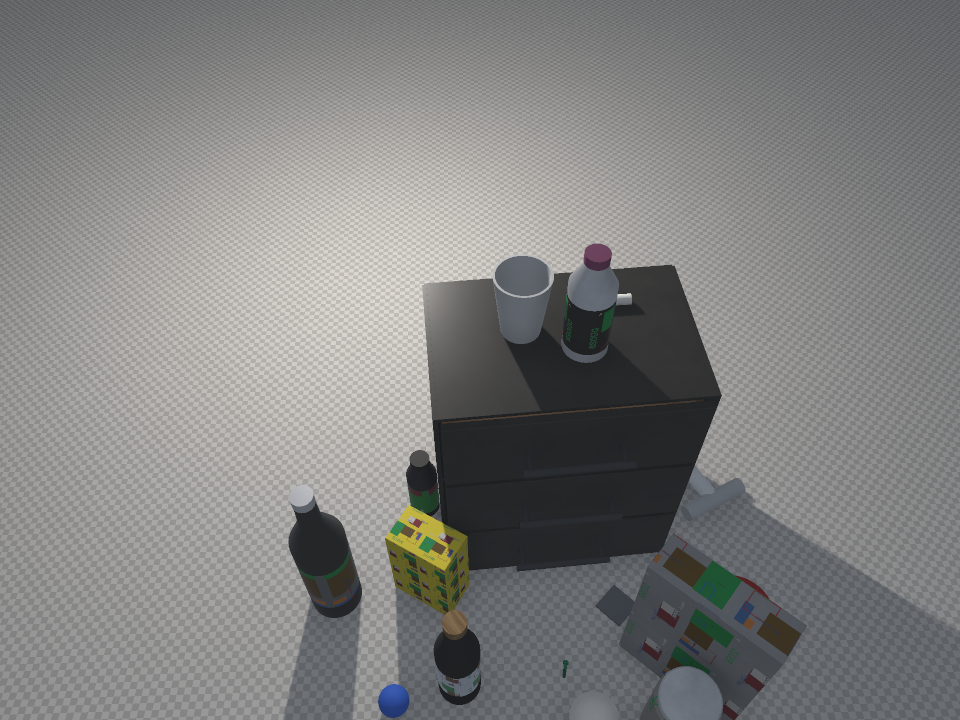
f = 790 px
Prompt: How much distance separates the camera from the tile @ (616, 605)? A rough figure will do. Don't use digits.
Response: One hundred nineteen centimetres

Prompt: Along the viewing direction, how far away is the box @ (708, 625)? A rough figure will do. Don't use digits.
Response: Ninety-three centimetres

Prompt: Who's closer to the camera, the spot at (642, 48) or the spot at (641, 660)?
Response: The spot at (641, 660)

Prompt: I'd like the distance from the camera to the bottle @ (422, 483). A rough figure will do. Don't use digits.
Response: One hundred twenty-one centimetres

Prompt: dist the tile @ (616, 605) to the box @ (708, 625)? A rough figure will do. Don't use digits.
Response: Twenty-seven centimetres

